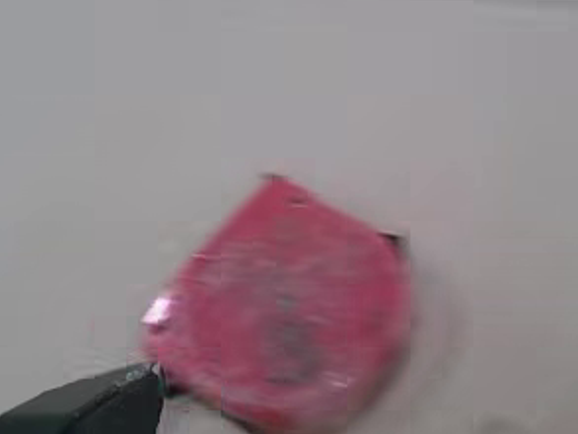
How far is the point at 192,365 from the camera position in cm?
18.2

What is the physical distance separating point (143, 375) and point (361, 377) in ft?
0.283

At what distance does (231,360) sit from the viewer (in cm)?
18.0

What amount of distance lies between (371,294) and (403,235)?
3.4 centimetres

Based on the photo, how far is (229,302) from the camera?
18.9cm

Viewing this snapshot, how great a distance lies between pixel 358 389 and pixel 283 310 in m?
0.026

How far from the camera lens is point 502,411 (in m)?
0.172

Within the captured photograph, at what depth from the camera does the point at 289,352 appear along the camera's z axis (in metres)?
0.178

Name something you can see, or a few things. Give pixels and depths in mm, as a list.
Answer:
- tape measure [285, 308]: 185 mm

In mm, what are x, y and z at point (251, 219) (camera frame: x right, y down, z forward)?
(-9, 1, 201)

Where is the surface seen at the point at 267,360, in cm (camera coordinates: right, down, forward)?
(-0.5, 3.3, 17.8)

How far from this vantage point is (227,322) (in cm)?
18.6

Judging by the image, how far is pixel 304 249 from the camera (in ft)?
0.632

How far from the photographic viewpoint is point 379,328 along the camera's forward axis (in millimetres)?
176

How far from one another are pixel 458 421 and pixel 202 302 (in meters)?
0.068
